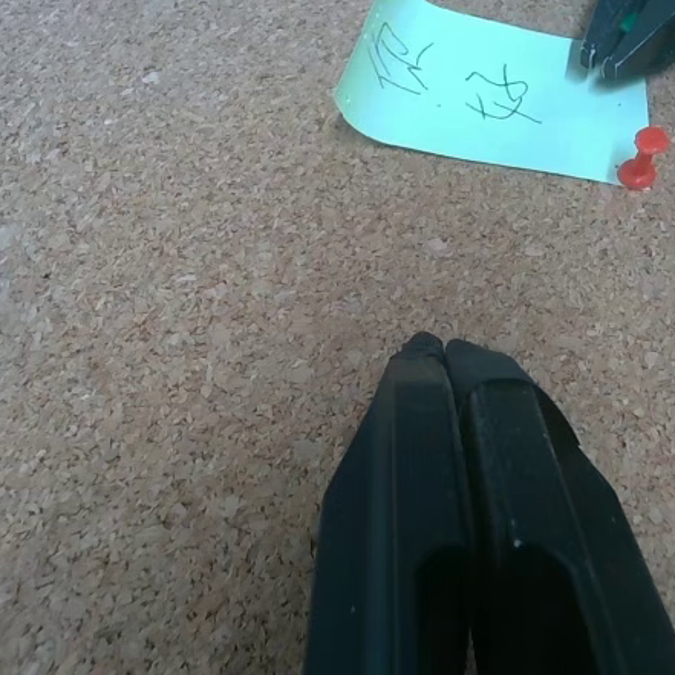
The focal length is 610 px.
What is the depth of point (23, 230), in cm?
12.2
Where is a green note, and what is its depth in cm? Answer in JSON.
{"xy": [441, 81], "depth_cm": 14.8}
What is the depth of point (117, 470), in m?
0.10
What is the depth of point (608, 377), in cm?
10.8
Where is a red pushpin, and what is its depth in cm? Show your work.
Position in the image: (639, 173)
Edges: (630, 188), (656, 127)
Apparent span = sqrt((656 - 630)^2 + (188 - 127)^2) = 66 px
Real span: about 1.4 cm
Depth = focal length * real span / apparent span = 610 * 1.4 / 66 = 12.9 cm
